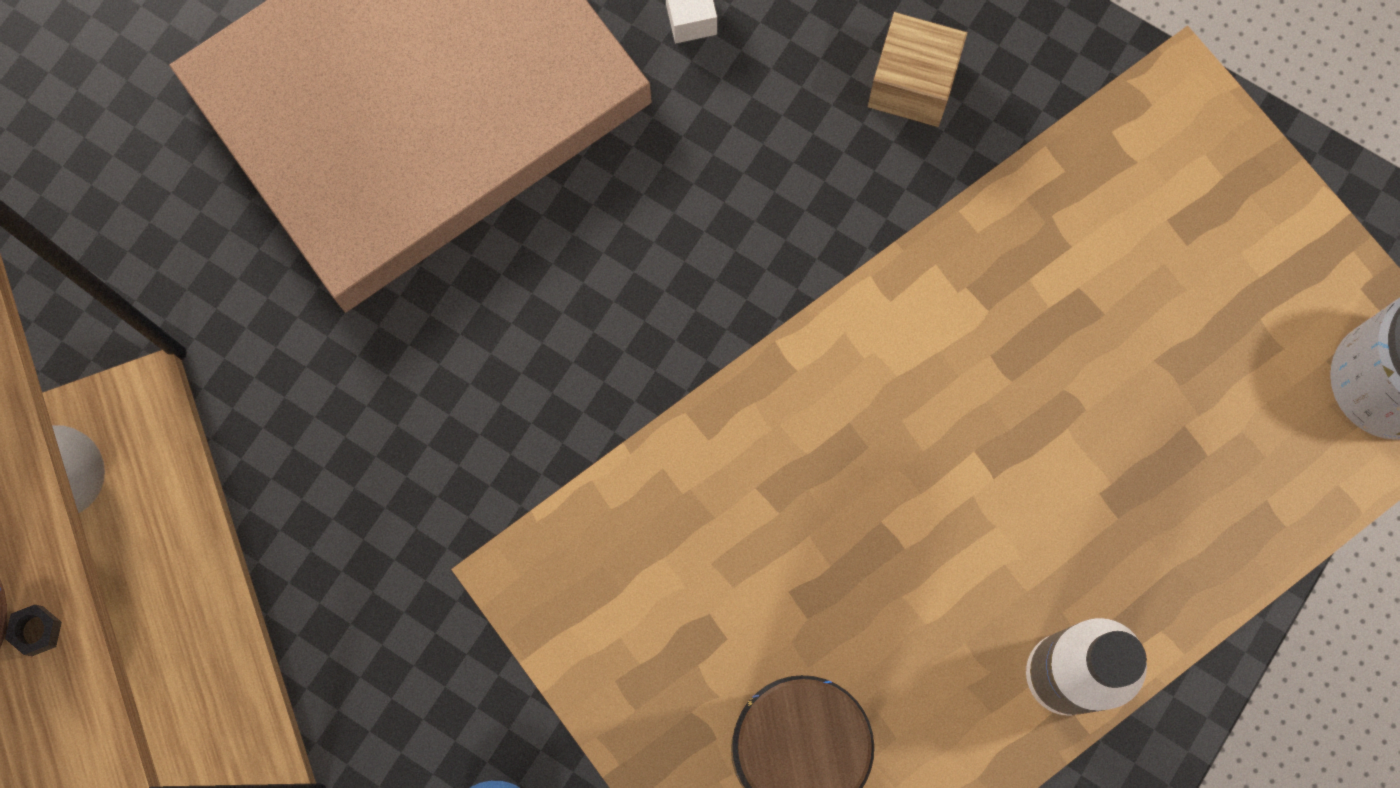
Q: Depth check: which is nearer the camera, the jar at pixel 802,737 or the cube at pixel 916,69?
A: the jar
Q: Say the depth of the box at pixel 405,117.
A: 1148 mm
Q: Which one is more distant from the lens: the nut at pixel 20,623 or the point at 915,117?
A: the point at 915,117
Q: I need to know: is the point at 755,609 nearer the camera than the point at 57,770 is?
A: nope
Q: how far is the box at pixel 405,117 from the jar at pixel 802,737 in real life
A: 476 mm
Q: the depth at the point at 282,182?
A: 1140 mm
Q: How far is the point at 890,752 from me, looking through this camera?
A: 1096 mm
Q: Judge whether the point at 492,653 lies more than 490 mm away from the camera.
A: yep
